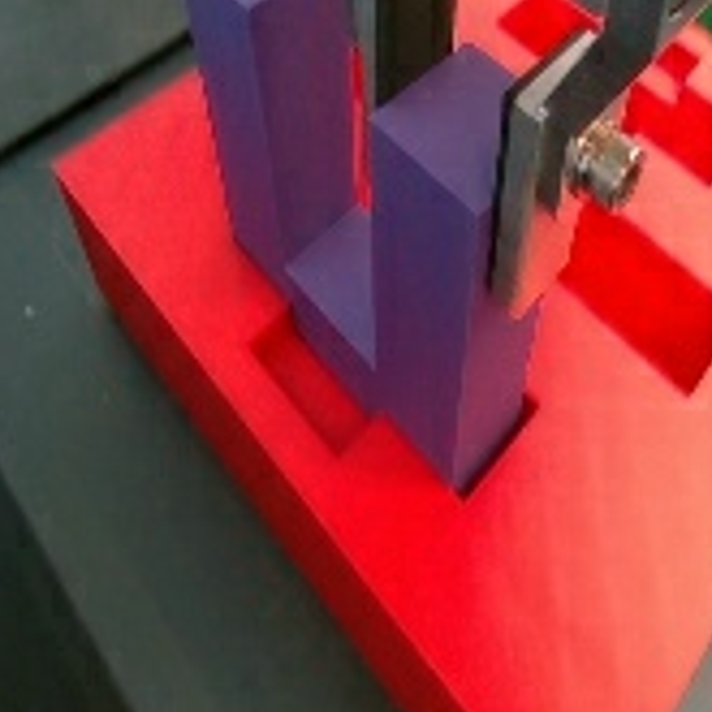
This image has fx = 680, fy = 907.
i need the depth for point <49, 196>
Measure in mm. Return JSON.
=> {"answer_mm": 316}
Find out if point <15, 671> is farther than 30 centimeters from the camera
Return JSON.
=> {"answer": false}
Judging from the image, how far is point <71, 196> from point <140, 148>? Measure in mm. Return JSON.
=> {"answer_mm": 26}
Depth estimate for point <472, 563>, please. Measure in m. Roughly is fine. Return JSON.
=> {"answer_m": 0.17}
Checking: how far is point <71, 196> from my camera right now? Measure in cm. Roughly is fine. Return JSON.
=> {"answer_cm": 24}
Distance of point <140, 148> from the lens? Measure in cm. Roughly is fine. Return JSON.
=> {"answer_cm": 25}
